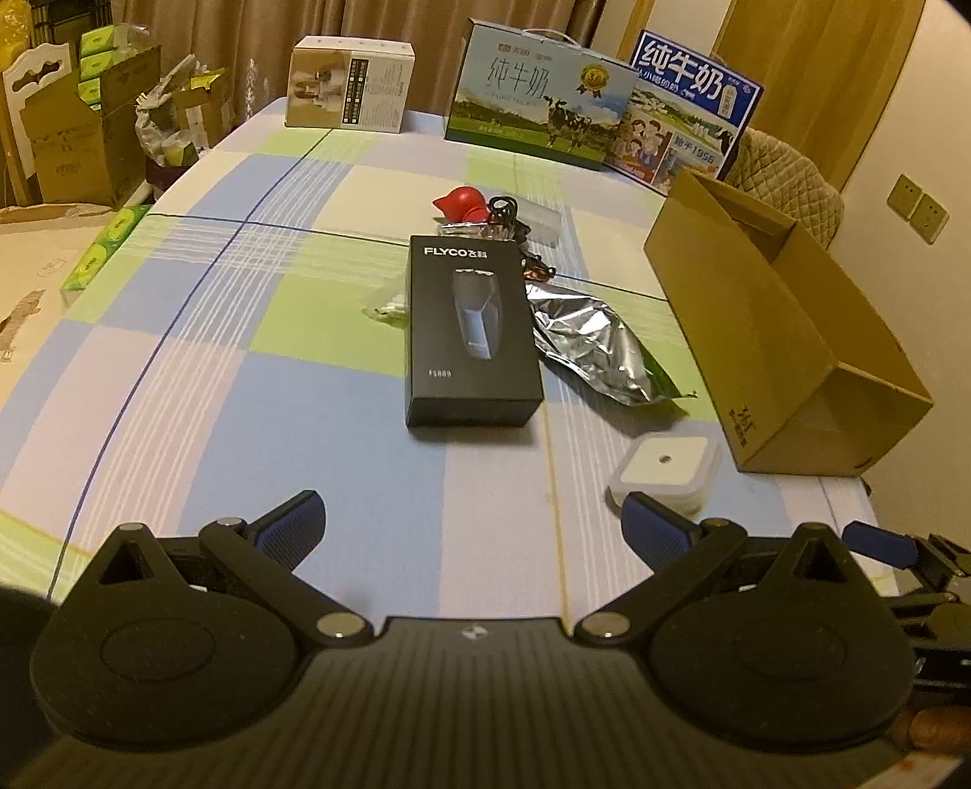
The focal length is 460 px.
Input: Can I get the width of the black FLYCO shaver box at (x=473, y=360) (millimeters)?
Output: Roughly 78 mm.
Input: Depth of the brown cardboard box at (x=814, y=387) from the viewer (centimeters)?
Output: Roughly 25.4 cm.
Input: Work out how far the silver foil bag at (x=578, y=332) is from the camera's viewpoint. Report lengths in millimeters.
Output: Roughly 346 mm.
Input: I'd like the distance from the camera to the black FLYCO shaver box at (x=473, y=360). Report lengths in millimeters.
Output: Roughly 268 mm.
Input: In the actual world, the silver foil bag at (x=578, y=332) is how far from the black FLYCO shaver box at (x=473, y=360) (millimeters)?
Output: Roughly 116 mm.
